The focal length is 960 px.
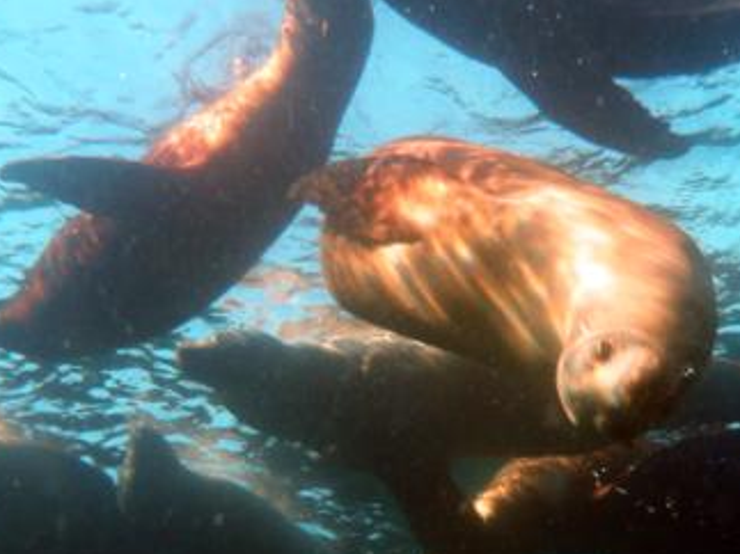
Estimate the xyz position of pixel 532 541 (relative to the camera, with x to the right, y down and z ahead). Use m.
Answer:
(1.02, 1.66, 5.83)

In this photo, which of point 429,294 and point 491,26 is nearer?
point 429,294

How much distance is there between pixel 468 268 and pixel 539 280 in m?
0.41

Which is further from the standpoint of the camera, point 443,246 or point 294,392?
point 294,392

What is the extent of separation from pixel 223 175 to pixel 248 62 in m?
2.54

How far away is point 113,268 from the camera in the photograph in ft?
20.0

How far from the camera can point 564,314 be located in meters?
2.24

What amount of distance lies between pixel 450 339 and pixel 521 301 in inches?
22.7

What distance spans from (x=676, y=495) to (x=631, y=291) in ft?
16.5

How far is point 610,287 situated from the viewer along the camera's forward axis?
6.78ft

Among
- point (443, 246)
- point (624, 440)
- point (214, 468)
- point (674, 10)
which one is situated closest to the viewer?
point (624, 440)

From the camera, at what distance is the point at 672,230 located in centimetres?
263

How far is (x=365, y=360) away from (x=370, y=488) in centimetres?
883

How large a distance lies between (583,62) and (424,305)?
2.06m

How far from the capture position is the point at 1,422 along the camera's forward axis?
46.2 feet

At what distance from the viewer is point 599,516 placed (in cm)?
652

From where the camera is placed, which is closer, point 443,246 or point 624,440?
point 624,440

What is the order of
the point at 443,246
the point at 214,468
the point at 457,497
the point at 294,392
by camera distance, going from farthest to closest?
the point at 214,468
the point at 294,392
the point at 457,497
the point at 443,246

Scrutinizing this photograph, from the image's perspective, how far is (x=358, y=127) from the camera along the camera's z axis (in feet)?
29.2

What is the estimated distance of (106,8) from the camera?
8082 mm

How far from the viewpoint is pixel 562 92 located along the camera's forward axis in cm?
471

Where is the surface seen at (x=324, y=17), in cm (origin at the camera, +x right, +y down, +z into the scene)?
(-21, -132, 528)

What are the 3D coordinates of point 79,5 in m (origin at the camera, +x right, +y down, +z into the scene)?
(-2.18, -2.03, 8.09)
